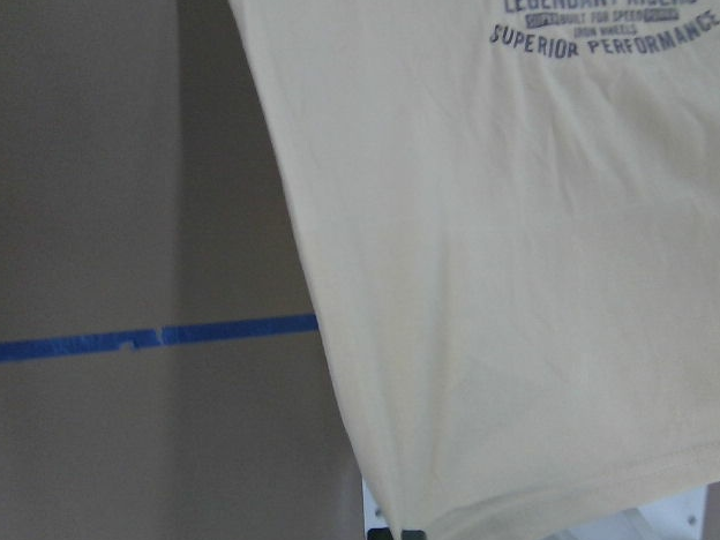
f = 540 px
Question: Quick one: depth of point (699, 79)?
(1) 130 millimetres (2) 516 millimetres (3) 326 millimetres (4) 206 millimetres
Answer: 3

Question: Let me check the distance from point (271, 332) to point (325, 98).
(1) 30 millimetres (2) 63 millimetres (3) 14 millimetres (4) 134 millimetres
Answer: 4

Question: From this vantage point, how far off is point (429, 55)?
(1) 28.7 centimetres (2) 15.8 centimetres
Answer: 1

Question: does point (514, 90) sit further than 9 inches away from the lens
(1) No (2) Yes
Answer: 2

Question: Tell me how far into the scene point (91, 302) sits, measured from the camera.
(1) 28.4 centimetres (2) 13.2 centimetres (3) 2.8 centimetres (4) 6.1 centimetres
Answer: 1

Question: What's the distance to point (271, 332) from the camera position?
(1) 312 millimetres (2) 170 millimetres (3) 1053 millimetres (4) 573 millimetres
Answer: 1

